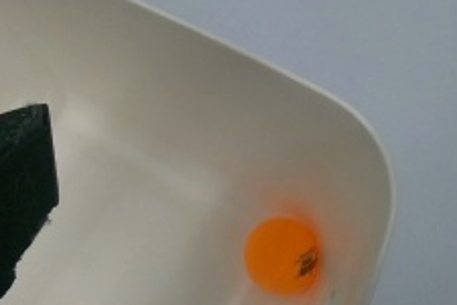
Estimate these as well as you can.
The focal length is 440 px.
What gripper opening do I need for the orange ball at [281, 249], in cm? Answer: Just about 4.3 cm.
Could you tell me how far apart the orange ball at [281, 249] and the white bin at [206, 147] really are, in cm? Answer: Somewhere around 7.2 cm.
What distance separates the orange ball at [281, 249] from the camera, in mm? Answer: Somewhere near 251 mm.
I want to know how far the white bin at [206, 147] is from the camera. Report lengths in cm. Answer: 25.8 cm, roughly.
